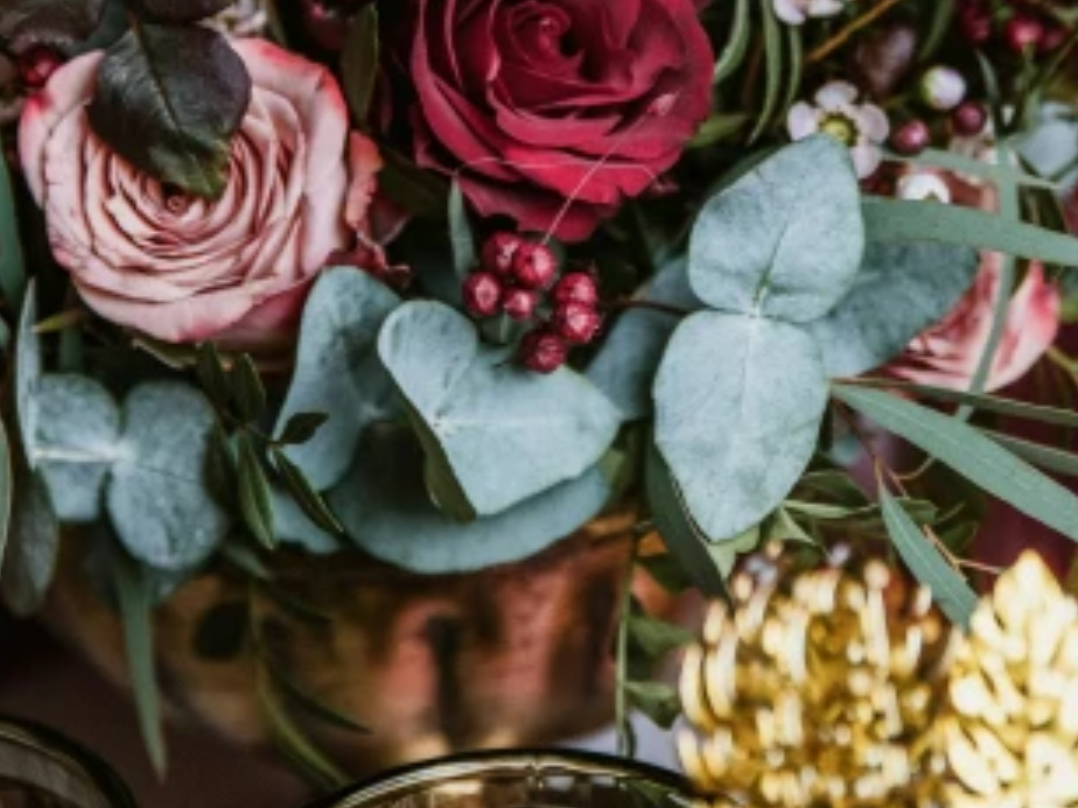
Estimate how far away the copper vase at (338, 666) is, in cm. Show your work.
Opposite edges: (48, 626), (621, 614)
Actual span ≈ 12.1 cm
Span in pixels = √((621 - 48)² + (626 - 614)²) = 573 px
Focal length ≈ 2700 px
Distance = focal length × actual span / span in pixels = 2700 × 12.1 / 573 = 57.0 cm
